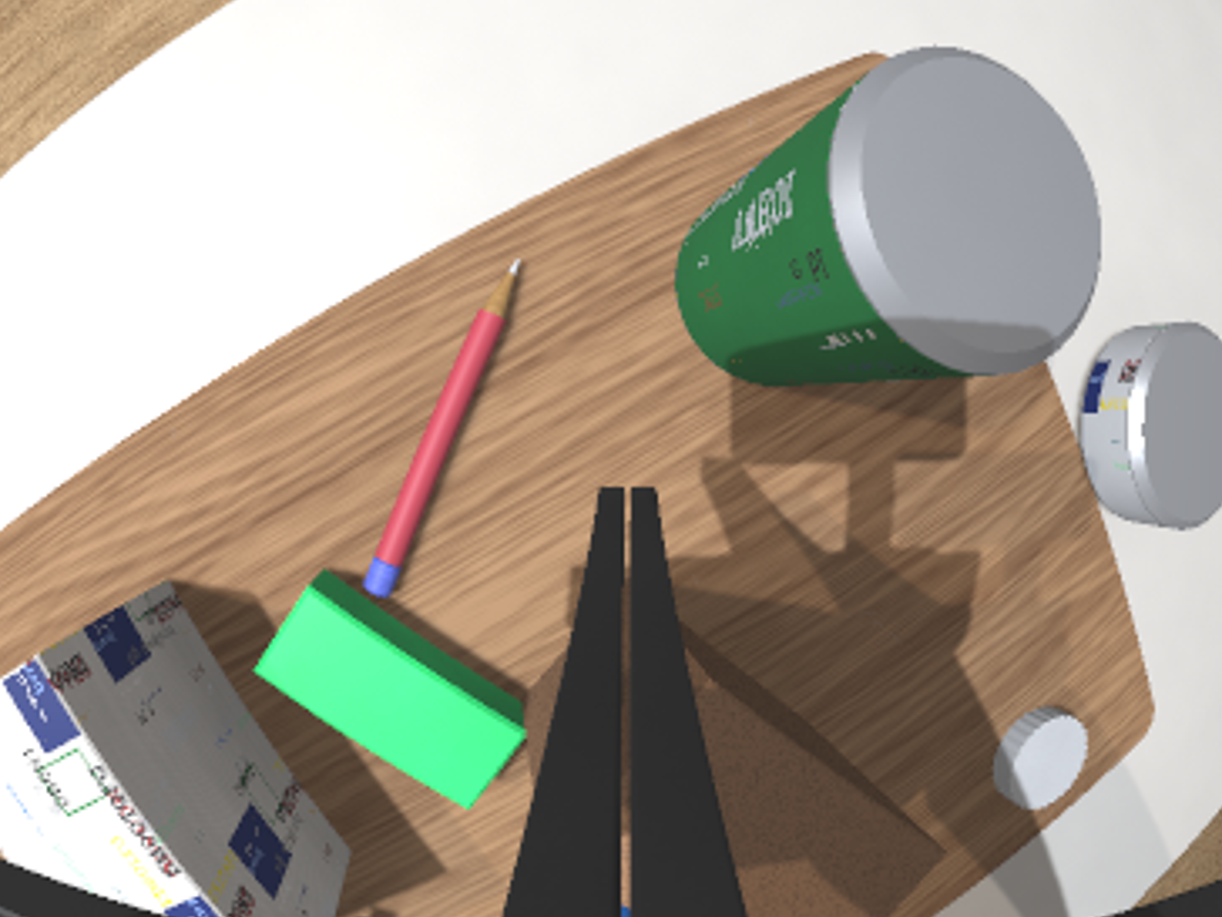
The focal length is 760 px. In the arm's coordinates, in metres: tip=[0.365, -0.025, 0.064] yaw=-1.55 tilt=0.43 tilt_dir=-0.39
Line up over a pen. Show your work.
Pen: at (438, 438)
Going straight down, the gripper lands at: (569, 460)
Error right in the picture ~ -0.041 m
Error up in the picture ~ 0.007 m
Picture right, in the arm's axes = (cos(yaw), sin(yaw)) = (cos(-1.55), sin(-1.55)) = (0.021, -1.000)
Picture up, in the arm's axes = (-sin(yaw), cos(yaw)) = (1.000, 0.021)
Move = error right * picture right + error up * picture up = -0.041 * (0.021, -1.000) + 0.007 * (1.000, 0.021) = (0.006, 0.041) m
Goal = tip + move = (0.365, -0.025) + (0.006, 0.041) = (0.371, 0.016) m
Distance to move = sqrt(0.006**2 + 0.041**2) = 0.041 m
Lined up before the move (within 0.02 m)? 0.041 >= 0.02, so no
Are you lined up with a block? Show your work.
Block: at (394, 690)
Going straight down, the gripper lands at: (569, 460)
Error right in the picture ~ -0.054 m
Error up in the picture ~ -0.065 m
Picture right, in the arm's axes = (cos(yaw), sin(yaw)) = (cos(-1.55), sin(-1.55)) = (0.021, -1.000)
Picture up, in the arm's axes = (-sin(yaw), cos(yaw)) = (1.000, 0.021)
Move = error right * picture right + error up * picture up = -0.054 * (0.021, -1.000) + (-0.065) * (1.000, 0.021) = (-0.066, 0.053) m
Goal = tip + move = (0.365, -0.025) + (-0.066, 0.053) = (0.299, 0.028) m
Distance to move = sqrt((-0.066)**2 + 0.053**2) = 0.085 m
Lined up (within 0.02 m)? 0.085 >= 0.02, so no
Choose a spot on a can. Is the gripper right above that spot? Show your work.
Can: at (901, 236)
Going straight down, the gripper lands at: (569, 460)
Error right in the picture ~ 0.043 m
Error up in the picture ~ 0.047 m
Picture right, in the arm's axes = (cos(yaw), sin(yaw)) = (cos(-1.55), sin(-1.55)) = (0.021, -1.000)
Picture up, in the arm's axes = (-sin(yaw), cos(yaw)) = (1.000, 0.021)
Move = error right * picture right + error up * picture up = 0.043 * (0.021, -1.000) + 0.047 * (1.000, 0.021) = (0.048, -0.042) m
Goal = tip + move = (0.365, -0.025) + (0.048, -0.042) = (0.413, -0.067) m
Distance to move = sqrt(0.048**2 + (-0.042)**2) = 0.064 m
Lined up (within 0.02 m)? 0.064 >= 0.02, so no
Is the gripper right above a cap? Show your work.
Cap: at (1039, 757)
Going straight down, the gripper lands at: (569, 460)
Error right in the picture ~ 0.187 m
Error up in the picture ~ -0.124 m
Picture right, in the arm's axes = (cos(yaw), sin(yaw)) = (cos(-1.55), sin(-1.55)) = (0.021, -1.000)
Picture up, in the arm's axes = (-sin(yaw), cos(yaw)) = (1.000, 0.021)
Move = error right * picture right + error up * picture up = 0.187 * (0.021, -1.000) + (-0.124) * (1.000, 0.021) = (-0.120, -0.190) m
Goal = tip + move = (0.365, -0.025) + (-0.120, -0.190) = (0.245, -0.215) m
Distance to move = sqrt((-0.120)**2 + (-0.190)**2) = 0.225 m
Lined up (within 0.02 m)? 0.225 >= 0.02, so no
